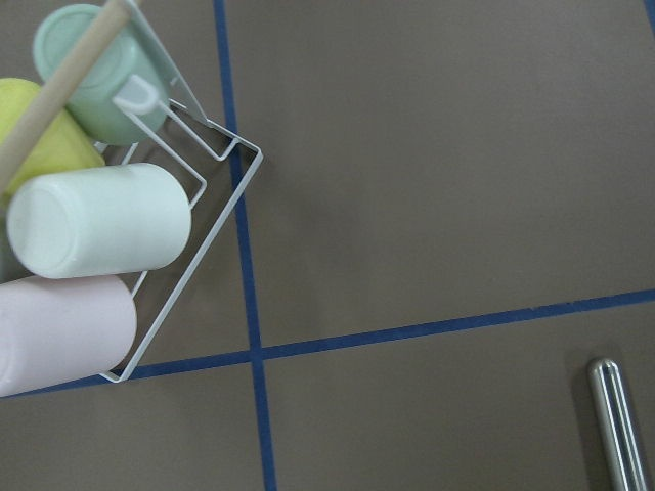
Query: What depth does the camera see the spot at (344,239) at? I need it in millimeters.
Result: About 413mm.
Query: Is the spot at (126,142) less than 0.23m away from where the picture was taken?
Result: No.
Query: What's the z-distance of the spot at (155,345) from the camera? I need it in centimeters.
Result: About 40.3cm.
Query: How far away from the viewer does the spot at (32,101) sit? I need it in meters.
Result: About 0.254m.
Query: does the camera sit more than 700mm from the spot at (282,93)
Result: No.
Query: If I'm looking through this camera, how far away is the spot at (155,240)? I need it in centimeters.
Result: About 29.9cm.
